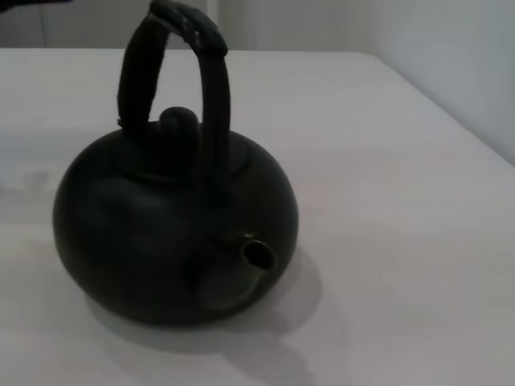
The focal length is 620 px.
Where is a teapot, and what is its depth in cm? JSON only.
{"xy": [171, 240], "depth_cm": 28.7}
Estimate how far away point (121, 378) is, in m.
0.301
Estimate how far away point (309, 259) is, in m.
0.397
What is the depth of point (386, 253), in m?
0.413
